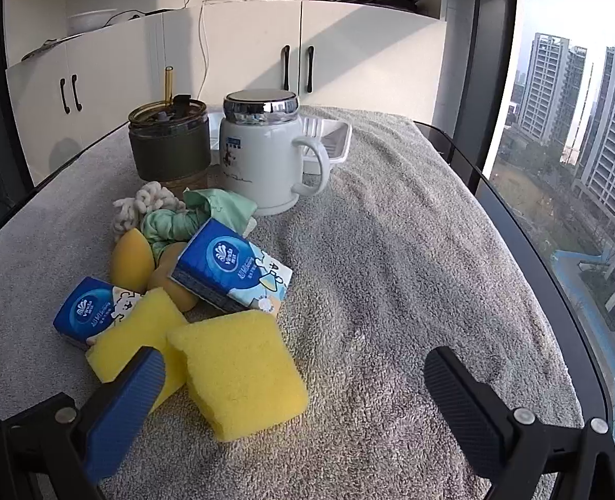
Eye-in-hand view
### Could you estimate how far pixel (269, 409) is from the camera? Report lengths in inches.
5.6 inches, roughly.

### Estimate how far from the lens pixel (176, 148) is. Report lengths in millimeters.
That's 281 millimeters.

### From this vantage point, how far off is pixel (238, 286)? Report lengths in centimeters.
It's 19.7 centimeters away.

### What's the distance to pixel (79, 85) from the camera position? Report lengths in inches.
I'd estimate 28.7 inches.

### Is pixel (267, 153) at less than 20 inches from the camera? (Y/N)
Y

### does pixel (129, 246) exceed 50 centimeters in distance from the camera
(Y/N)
N

